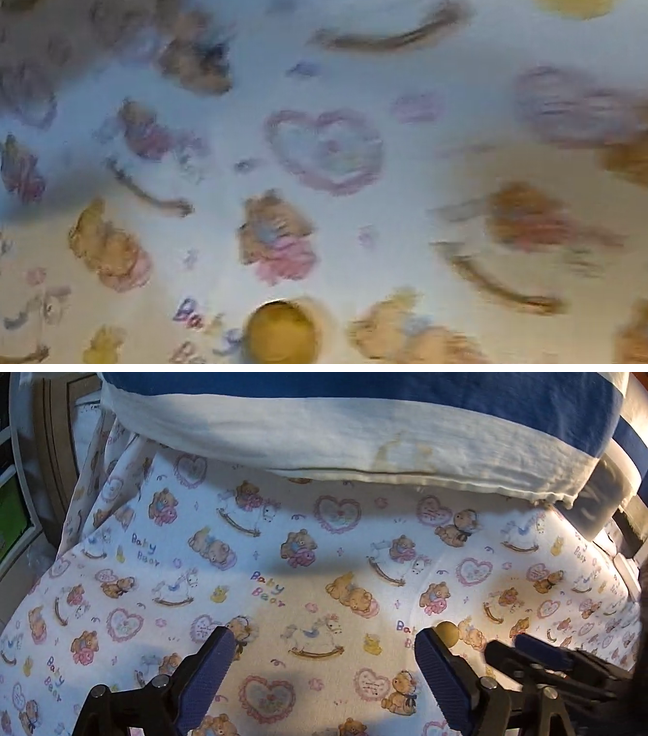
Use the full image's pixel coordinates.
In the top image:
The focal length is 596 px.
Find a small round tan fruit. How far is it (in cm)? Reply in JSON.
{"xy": [280, 340], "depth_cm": 17.6}
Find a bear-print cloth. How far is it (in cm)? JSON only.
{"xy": [647, 37], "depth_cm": 10.5}
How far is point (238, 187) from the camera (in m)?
0.196
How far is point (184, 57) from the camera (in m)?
0.164
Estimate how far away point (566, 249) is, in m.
0.160
